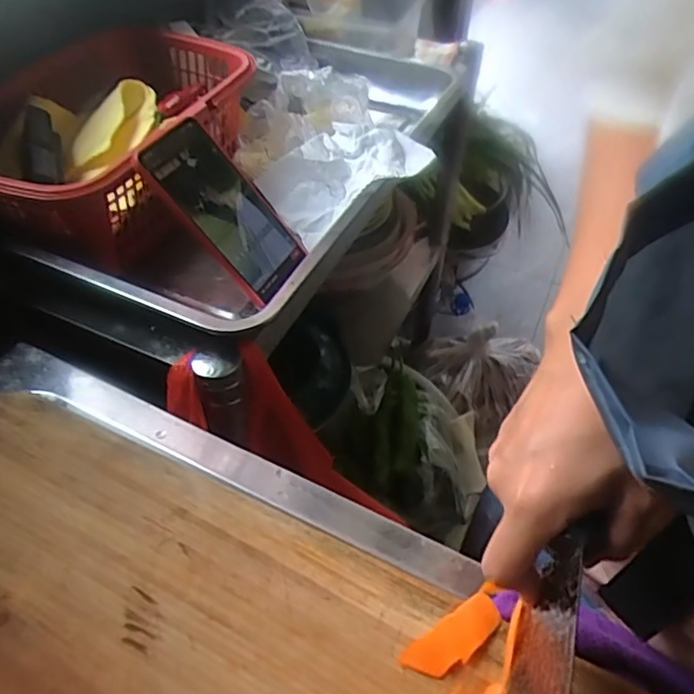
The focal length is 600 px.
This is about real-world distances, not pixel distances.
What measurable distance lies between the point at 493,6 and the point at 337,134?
970 millimetres

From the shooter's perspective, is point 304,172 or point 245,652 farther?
point 304,172

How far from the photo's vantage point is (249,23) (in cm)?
66.3

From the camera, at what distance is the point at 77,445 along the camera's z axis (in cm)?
40.3

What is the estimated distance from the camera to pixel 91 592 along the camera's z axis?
339 mm

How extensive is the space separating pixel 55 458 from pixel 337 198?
13.35 inches

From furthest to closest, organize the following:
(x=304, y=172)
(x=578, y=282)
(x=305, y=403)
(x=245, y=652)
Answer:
(x=305, y=403), (x=304, y=172), (x=245, y=652), (x=578, y=282)

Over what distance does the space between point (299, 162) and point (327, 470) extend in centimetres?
29.2

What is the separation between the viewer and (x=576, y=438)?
0.841 ft

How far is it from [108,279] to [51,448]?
133mm

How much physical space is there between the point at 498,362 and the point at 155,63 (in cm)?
73.9

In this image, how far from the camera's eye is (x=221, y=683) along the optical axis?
310 mm

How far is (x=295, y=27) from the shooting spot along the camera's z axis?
67.7cm

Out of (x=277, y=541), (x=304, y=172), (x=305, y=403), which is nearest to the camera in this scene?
(x=277, y=541)

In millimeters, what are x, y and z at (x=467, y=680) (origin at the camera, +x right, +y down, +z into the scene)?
(62, 173, 312)

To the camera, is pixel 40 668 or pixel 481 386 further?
pixel 481 386

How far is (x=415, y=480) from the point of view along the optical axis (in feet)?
2.59

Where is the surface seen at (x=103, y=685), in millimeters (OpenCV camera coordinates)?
(-124, 172, 307)

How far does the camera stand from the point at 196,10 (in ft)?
2.12

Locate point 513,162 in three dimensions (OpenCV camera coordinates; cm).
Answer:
(37.3, -41.4, 135.3)

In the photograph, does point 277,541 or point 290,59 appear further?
point 290,59

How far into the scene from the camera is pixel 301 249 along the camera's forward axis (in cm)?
54.1

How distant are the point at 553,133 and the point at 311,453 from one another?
142.8 centimetres
